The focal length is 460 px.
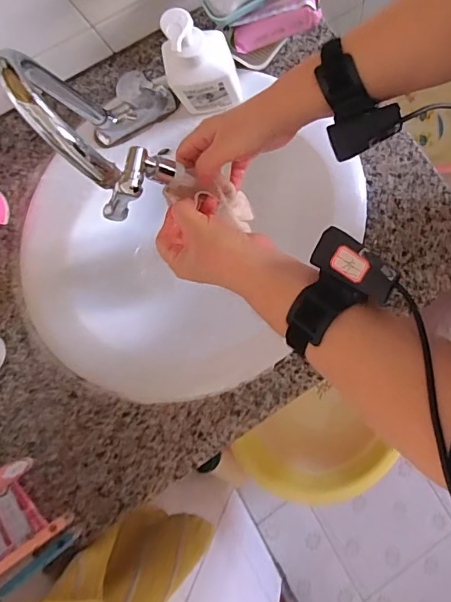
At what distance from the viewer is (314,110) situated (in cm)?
39.4

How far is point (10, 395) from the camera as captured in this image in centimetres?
72.8

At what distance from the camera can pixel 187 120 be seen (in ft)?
2.18

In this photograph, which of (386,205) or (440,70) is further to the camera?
(386,205)

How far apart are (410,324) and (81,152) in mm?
317

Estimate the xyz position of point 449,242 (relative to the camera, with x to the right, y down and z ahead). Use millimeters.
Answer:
(319, -84, 602)

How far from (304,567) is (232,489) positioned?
0.27 meters

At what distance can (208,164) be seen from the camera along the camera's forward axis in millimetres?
425

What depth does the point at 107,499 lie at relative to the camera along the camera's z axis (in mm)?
703

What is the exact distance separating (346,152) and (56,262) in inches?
18.80

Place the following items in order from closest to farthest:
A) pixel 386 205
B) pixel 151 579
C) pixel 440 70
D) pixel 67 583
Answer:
pixel 440 70, pixel 386 205, pixel 67 583, pixel 151 579

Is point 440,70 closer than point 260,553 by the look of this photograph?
Yes

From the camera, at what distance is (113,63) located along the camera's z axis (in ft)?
2.29

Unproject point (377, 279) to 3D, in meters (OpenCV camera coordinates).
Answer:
(0.121, -0.020, 0.351)

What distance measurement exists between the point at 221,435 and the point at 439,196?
17.23 inches

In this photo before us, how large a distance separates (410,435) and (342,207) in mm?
375

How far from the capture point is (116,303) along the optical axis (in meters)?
0.71

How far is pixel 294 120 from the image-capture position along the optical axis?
1.313ft

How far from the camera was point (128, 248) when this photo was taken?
73.5 centimetres

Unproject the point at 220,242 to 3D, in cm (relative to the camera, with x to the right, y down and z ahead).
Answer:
(-0.1, -5.6, 39.6)

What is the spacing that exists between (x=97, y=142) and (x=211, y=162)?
1.092ft

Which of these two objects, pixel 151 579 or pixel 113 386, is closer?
pixel 113 386

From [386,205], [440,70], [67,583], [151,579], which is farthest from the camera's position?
[151,579]
